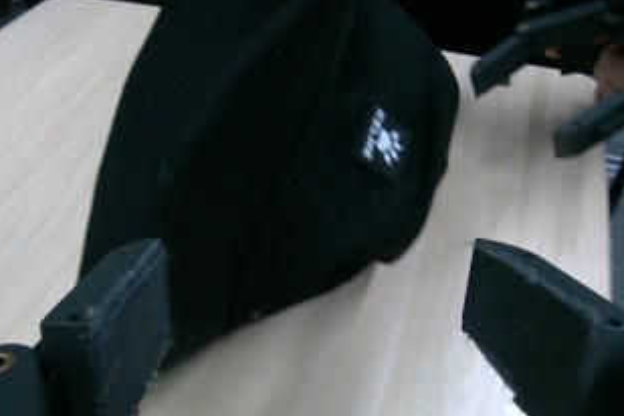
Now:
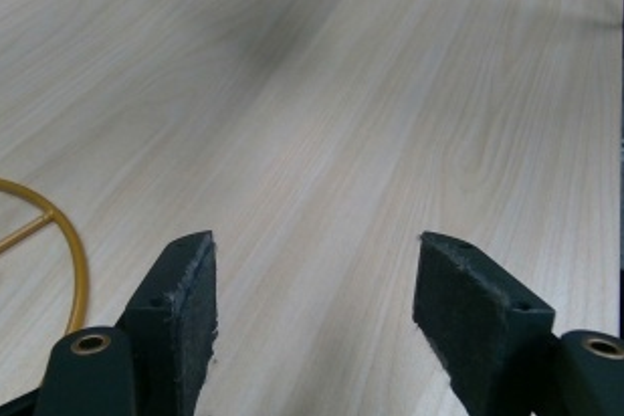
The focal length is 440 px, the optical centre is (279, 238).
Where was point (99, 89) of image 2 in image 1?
hidden
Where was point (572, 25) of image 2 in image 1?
[556, 160]
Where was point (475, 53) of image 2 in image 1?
[462, 207]
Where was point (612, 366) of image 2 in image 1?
on the gripper
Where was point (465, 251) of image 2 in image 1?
on the gripper
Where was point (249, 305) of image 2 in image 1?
out of view
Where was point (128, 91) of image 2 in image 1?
hidden
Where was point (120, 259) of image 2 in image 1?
out of view
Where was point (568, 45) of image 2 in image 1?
[554, 188]
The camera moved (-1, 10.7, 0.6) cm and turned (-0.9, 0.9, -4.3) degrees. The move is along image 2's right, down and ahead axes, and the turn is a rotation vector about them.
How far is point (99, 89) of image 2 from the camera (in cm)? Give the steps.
In image 1: hidden, so can't triangulate
Estimated depth: about 26.0 cm
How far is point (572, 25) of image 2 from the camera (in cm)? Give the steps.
In image 1: (556, 160)
Lens distortion: small
Without the rotation = (556, 160) rotated by (0.9, -0.9, 4.3) degrees = (552, 174)
Parallax in y = 174 - 25 = 149 px
Pixels from centre = 174 - 238 = -64 px
Depth = (focal length * move down - pixels from centre * move ahead) / parallax = (440 * 10.7 - (-64) * 0.6) / 149 = (4708 - (-38.4)) / 149 = 4746.4 / 149 = 31.9 cm
